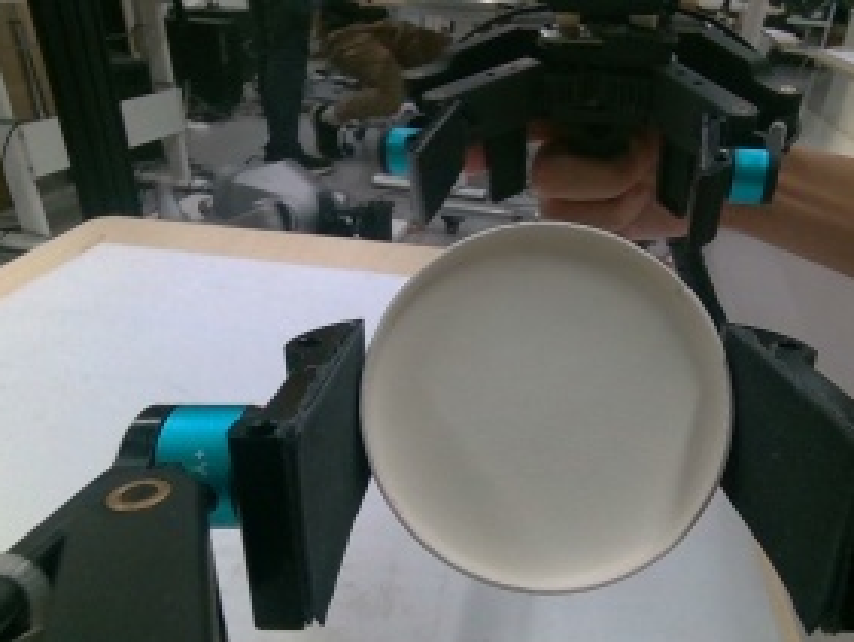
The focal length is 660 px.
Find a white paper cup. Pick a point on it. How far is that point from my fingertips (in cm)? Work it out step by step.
Where the fingertips would meet: at (540, 408), depth ≈ 11.4 cm
White paper cup: at (548, 415), depth ≈ 8.7 cm
Forward = object depth − fingertip depth = 8.7 − 11.4 = -2.7 cm
Right of the fingertips ≈ -0.1 cm
Down from the fingertips ≈ -0.1 cm
Straight-line distance = √(forward² + right² + down²) = √((-2.7)² + (-0.1)² + (-0.1)²) = 2.7 cm
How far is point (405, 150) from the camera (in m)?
0.207
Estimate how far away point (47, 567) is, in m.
0.065
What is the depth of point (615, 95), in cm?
23.5
